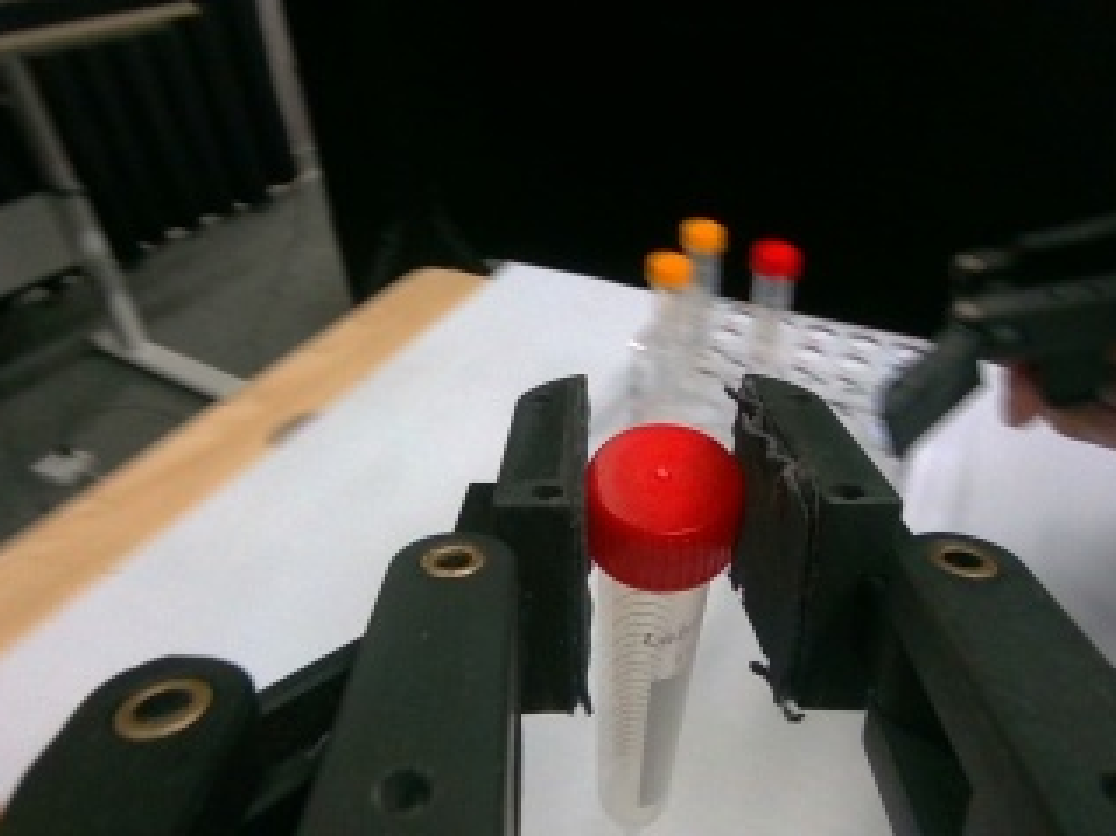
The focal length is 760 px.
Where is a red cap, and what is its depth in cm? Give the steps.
Pixel: (666, 487)
Edge pixels: (666, 424), (666, 589)
Span in the image = 589 - 424 = 165 px
Actual span ≈ 2.2 cm
Depth = focal length × actual span / span in the image = 760 × 2.2 / 165 = 10.1 cm
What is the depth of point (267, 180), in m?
2.46
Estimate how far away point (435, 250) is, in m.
1.61
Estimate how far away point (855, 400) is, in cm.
41.8
